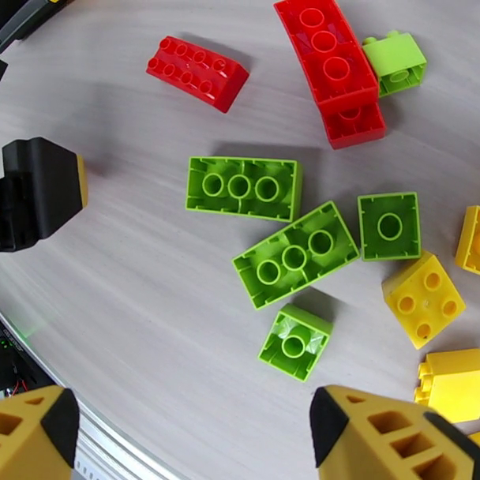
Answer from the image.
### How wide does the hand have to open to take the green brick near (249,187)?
3.1 centimetres

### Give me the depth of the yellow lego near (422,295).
12.0 centimetres

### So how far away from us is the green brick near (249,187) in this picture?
17.4 centimetres

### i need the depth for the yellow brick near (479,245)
11.7 centimetres

